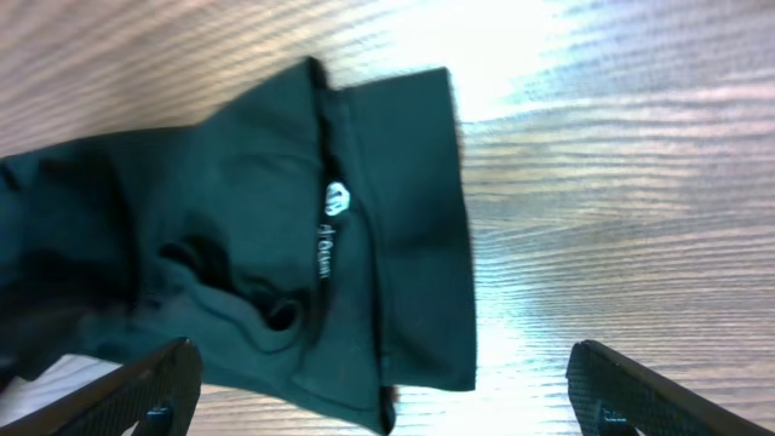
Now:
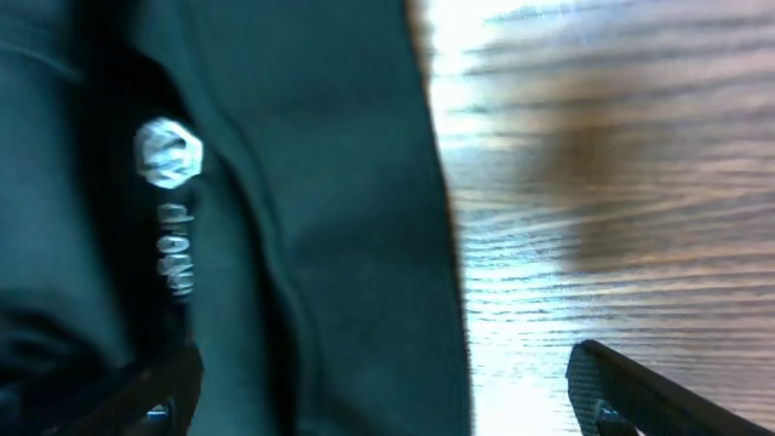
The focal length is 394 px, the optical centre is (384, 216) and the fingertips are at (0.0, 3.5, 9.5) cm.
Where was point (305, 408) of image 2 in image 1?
[385, 339]
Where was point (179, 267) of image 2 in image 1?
[323, 257]
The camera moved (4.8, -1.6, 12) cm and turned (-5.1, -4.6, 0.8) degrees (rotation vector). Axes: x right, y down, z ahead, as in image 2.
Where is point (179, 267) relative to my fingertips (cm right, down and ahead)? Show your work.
Same point in image 1: (323, 257)
Lens distortion: small
Corrected for the turn = (323, 257) rotated by (5.1, 4.6, -0.8) degrees = (356, 222)
Parallax in x = 356 - 179 = 177 px
Pixels from centre = 356 - 384 = -28 px
Depth = (focal length * move right - pixels from centre * move ahead) / parallax = (394 * 4.8 - (-28) * 12) / 177 = (1891.2 - (-336)) / 177 = 2227.2 / 177 = 12.6 cm
Right of the camera = (x - centre x) * depth / focal length = (179 - 384) * 12.6 / 394 = -6.6 cm
Down from the camera = (y - centre y) * depth / focal length = (267 - 216) * 12.6 / 394 = 1.6 cm
From the fingertips = (right, down, depth) - fingertips = (-6.6, 1.6, 12.6) - (0.0, 3.5, 9.5) = (-6.6, -1.9, 3.1) cm
Would the fingertips close on that exact spot? no
